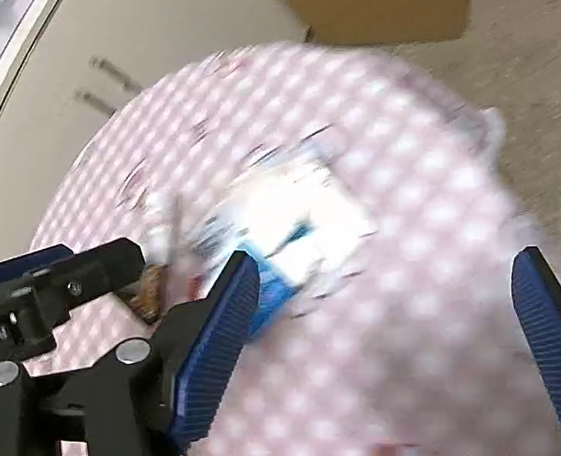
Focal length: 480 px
**Question:** What's the depth to the point at (420, 338)?
[1] 25 centimetres [2] 12 centimetres [3] 49 centimetres [4] 6 centimetres
**Answer:** 1

**Question:** Is the point at (549, 194) located more distant from the camera compared to the point at (236, 199)?
[1] Yes [2] No
**Answer:** 1

**Question:** Give me the depth of the point at (152, 103).
[1] 47 centimetres [2] 87 centimetres
**Answer:** 1

**Question:** Nearer to camera: the point at (60, 179), or the point at (530, 51)?
[1] the point at (60, 179) [2] the point at (530, 51)
**Answer:** 1

**Question:** what depth is the point at (376, 88) at
[1] 31 centimetres [2] 21 centimetres [3] 14 centimetres [4] 47 centimetres
**Answer:** 1

